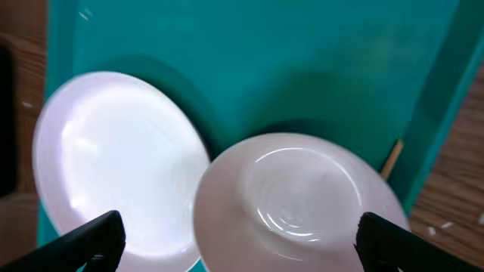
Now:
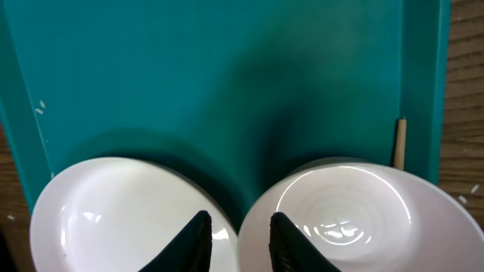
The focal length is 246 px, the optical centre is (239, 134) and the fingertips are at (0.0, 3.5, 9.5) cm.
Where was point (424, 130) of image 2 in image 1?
[420, 153]
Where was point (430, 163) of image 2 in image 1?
[413, 185]
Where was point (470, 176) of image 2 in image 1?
[446, 212]
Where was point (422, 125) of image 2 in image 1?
[420, 148]
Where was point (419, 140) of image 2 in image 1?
[411, 161]
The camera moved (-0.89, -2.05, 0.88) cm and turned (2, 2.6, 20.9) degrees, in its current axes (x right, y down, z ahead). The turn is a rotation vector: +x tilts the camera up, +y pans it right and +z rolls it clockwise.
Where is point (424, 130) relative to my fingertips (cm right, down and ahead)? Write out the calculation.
In image 1: (420, 153)
Lens distortion: small
Corrected for the turn = (420, 153) rotated by (-2, -2.6, -20.9) degrees = (400, 99)
Disparity in y = 99 - 130 = -31 px
Pixels from centre = 99 - 134 = -35 px
Depth = (focal length * move down - pixels from centre * move ahead) / disparity = (246 * (-2.05) - (-35) * 0.88) / (-31) = (-504.3 - (-30.8)) / (-31) = -473.5 / (-31) = 15.3 cm
Right of the camera = (x - centre x) * depth / focal length = (424 - 239) * 15.3 / 246 = 11.5 cm
Down from the camera = (y - centre y) * depth / focal length = (130 - 134) * 15.3 / 246 = -0.2 cm
Offset = (right, down, depth) - fingertips = (11.5, -0.2, 15.3) - (0.0, 3.5, 9.5) = (11.5, -3.7, 5.8) cm
If I closed now, would that point be between the fingertips? no
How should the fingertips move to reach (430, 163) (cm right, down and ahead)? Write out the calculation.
In image 1: (413, 185)
Lens distortion: small
Corrected for the turn = (413, 185) rotated by (-2, -2.6, -20.9) degrees = (405, 130)
Disparity in y = 130 - 163 = -33 px
Pixels from centre = 130 - 134 = -4 px
Depth = (focal length * move down - pixels from centre * move ahead) / disparity = (246 * (-2.05) - (-4) * 0.88) / (-33) = (-504.3 - (-3.52)) / (-33) = -500.78 / (-33) = 15.2 cm
Right of the camera = (x - centre x) * depth / focal length = (430 - 239) * 15.2 / 246 = 11.8 cm
Down from the camera = (y - centre y) * depth / focal length = (163 - 134) * 15.2 / 246 = 1.8 cm
Offset = (right, down, depth) - fingertips = (11.8, 1.8, 15.2) - (0.0, 3.5, 9.5) = (11.8, -1.7, 5.7) cm
If I closed now, would that point be between the fingertips? no
